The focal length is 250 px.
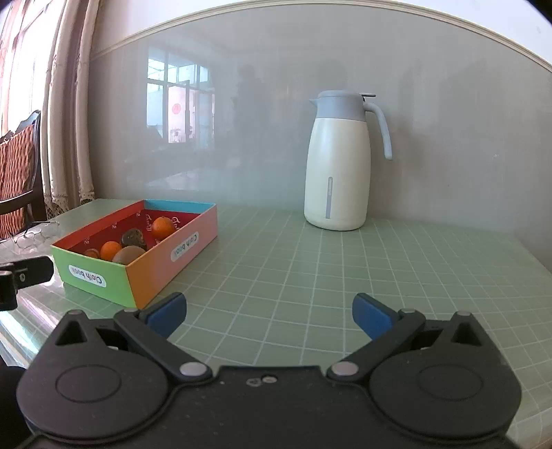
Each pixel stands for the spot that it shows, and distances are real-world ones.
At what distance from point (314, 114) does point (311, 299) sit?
0.426 meters

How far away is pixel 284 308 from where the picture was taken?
0.269 m

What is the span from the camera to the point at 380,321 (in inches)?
3.98

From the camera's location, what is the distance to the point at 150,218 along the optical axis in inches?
18.74

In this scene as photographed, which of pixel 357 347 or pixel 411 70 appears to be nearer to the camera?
pixel 357 347

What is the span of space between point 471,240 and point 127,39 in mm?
1112

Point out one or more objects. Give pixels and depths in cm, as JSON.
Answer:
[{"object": "jug", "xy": [339, 162], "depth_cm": 43.7}]

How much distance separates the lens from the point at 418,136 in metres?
0.484

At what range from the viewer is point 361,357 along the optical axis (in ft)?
0.200

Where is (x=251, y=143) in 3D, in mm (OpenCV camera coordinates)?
(-47, -218, 592)

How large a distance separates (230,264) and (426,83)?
56.9cm

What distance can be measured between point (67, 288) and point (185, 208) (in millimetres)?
254

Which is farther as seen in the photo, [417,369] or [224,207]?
[224,207]

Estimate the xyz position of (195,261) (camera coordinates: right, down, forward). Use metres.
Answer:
(-0.110, 0.039, 0.365)

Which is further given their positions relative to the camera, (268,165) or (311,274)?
(268,165)

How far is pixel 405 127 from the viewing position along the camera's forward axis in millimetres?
485

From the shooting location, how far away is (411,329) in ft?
0.239

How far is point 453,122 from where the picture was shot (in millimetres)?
445
